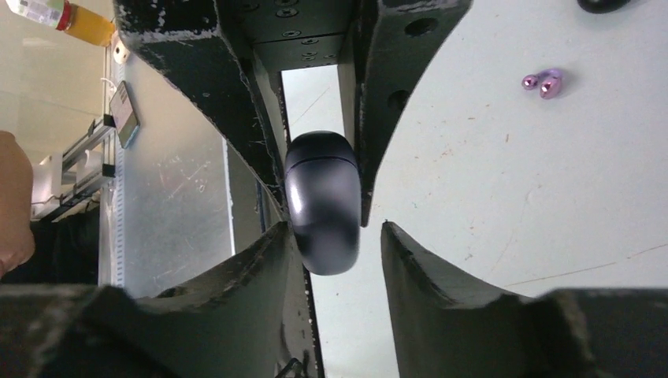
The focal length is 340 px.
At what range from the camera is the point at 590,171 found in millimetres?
258

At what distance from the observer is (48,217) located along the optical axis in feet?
2.939

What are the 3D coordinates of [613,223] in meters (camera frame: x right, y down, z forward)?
(0.203, 0.024, 0.247)

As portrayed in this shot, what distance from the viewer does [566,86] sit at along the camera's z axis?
27.4 centimetres

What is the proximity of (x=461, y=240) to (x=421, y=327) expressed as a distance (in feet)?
0.807

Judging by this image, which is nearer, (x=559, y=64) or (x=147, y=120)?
(x=559, y=64)

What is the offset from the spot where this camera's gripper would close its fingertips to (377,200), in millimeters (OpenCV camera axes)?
(44, -6, 213)

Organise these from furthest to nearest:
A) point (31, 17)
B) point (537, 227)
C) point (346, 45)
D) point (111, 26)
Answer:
point (111, 26) > point (31, 17) > point (537, 227) > point (346, 45)

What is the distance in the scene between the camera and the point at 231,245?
1.587ft

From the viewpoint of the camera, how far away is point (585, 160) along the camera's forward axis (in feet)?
0.856

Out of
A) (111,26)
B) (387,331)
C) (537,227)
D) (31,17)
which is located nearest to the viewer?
(537,227)

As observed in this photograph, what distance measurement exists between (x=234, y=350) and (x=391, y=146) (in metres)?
0.312

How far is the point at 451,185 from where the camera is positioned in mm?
319

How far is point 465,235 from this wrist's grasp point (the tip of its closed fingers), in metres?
0.197

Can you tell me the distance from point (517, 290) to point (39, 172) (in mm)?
1169

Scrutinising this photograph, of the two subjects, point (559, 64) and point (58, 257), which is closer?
point (559, 64)

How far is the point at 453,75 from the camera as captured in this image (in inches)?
13.02

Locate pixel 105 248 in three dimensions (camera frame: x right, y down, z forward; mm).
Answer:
(-495, 124, 719)

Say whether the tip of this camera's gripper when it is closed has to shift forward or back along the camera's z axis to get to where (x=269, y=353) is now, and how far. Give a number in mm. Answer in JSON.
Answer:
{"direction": "back", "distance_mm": 47}

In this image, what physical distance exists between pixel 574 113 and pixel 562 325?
11.64 inches

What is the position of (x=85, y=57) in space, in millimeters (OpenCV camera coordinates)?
(-984, -518, 1311)

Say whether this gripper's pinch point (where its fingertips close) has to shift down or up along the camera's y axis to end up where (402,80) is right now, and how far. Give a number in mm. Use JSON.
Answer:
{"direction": "up", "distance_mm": 50}

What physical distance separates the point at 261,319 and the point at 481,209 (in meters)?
0.257

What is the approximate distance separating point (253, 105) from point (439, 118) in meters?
0.268

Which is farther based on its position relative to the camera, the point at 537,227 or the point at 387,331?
the point at 387,331

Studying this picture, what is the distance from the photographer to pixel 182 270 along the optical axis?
0.546m

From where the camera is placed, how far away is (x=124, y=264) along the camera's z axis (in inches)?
26.05
